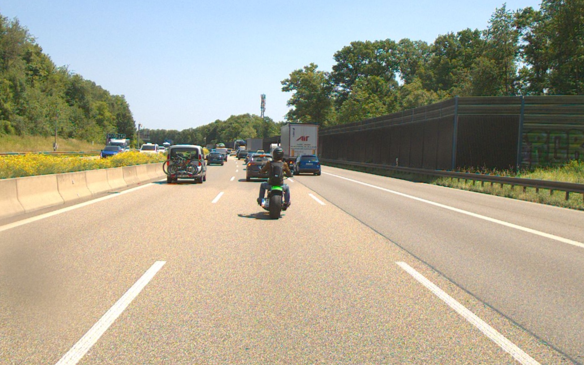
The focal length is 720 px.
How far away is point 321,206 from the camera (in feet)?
69.6

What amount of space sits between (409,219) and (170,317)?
11.5m

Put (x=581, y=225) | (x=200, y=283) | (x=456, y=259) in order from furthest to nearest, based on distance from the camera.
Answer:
(x=581, y=225) > (x=456, y=259) > (x=200, y=283)

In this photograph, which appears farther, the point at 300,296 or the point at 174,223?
the point at 174,223

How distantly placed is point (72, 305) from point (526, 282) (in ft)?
17.2

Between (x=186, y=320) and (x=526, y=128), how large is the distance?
1441 inches

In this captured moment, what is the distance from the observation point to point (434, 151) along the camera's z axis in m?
47.9

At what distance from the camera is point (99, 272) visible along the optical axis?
362 inches

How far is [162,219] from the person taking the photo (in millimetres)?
16582

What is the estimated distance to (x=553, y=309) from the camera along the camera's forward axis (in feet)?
24.1

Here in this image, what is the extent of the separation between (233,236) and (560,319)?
24.2 feet

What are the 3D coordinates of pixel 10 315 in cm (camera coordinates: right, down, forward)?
(-263, 118, 677)

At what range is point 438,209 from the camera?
813 inches

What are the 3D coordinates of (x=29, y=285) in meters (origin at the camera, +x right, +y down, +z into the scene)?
(-2.98, 1.11, 8.22)

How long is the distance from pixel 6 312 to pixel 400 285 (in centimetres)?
431

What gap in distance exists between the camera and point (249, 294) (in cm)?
789

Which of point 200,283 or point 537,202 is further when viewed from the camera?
point 537,202

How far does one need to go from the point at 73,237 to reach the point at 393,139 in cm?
5027

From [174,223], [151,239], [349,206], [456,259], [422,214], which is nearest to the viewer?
[456,259]

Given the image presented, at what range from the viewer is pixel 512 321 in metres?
6.81

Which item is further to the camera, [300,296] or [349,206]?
[349,206]

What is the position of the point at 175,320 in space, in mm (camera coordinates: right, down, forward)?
(-1056, 1187, 6590)

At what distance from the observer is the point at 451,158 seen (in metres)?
43.4
